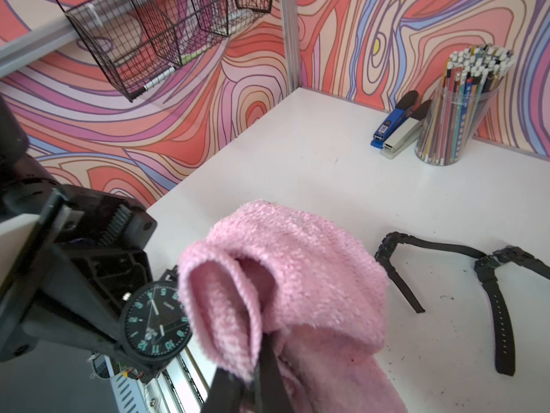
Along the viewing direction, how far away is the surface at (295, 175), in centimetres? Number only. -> 59.2
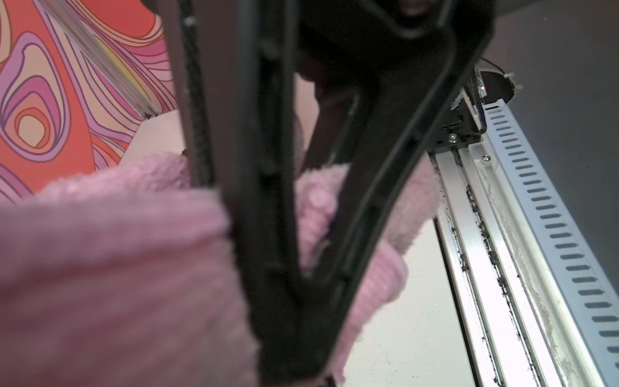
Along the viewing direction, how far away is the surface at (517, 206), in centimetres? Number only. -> 35.6
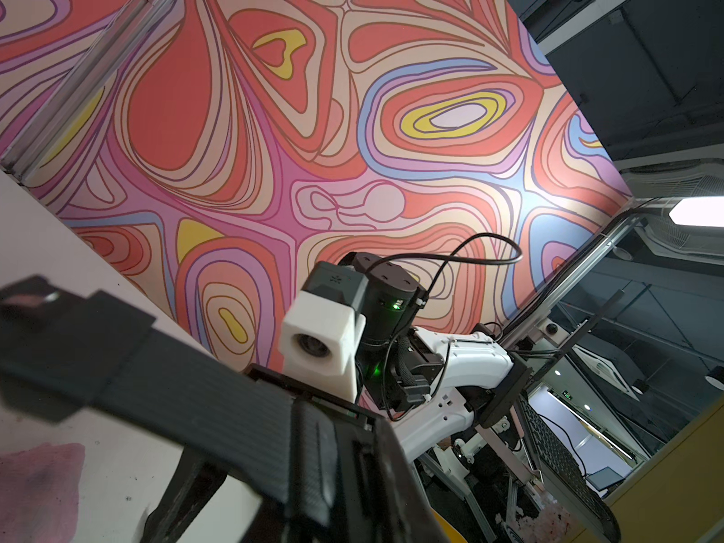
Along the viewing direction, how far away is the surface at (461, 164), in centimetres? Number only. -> 69.4
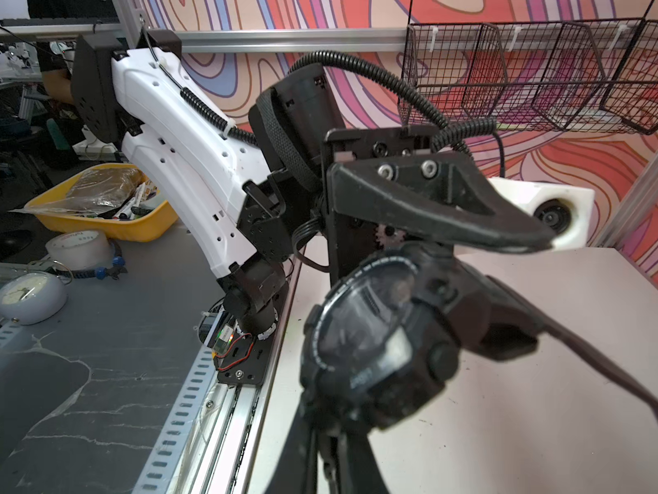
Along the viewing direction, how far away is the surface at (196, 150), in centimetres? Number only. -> 27.1
